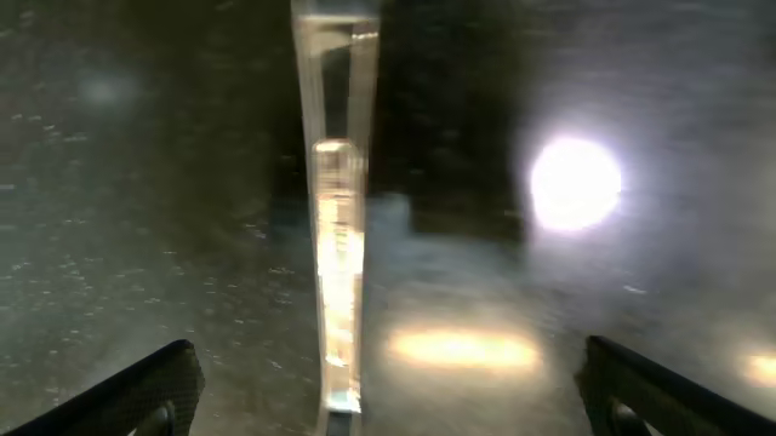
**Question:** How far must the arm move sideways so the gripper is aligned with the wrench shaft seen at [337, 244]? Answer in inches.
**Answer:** About 0.6 inches left.

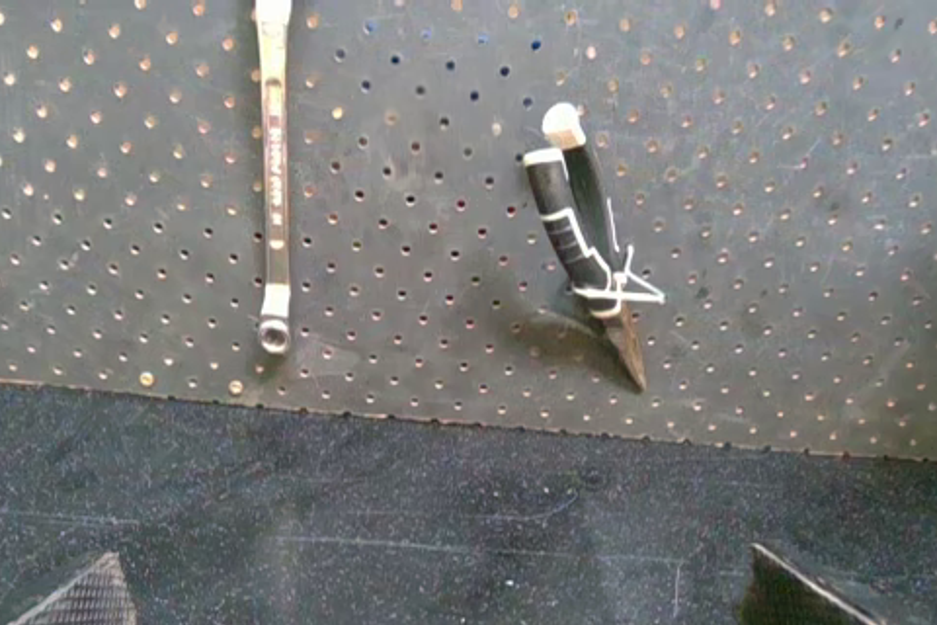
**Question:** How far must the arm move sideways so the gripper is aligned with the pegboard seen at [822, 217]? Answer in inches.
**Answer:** About 7.6 inches right.

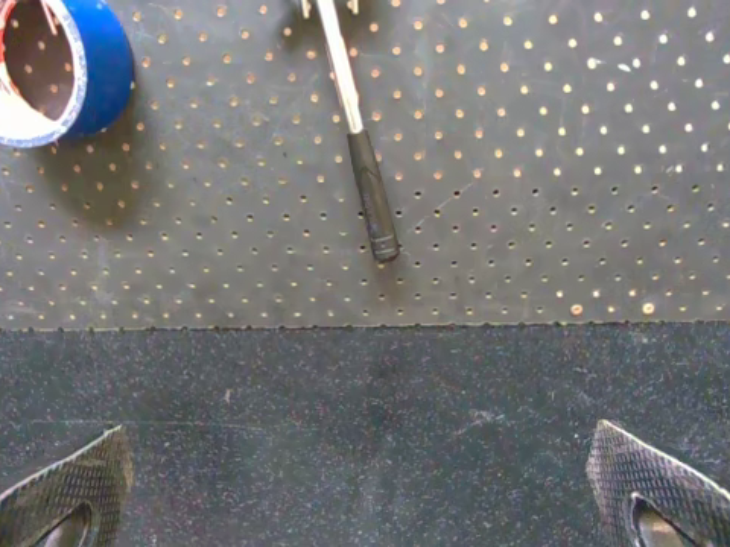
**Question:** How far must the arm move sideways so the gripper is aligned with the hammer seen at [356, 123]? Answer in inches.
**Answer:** About 0.3 inches left.

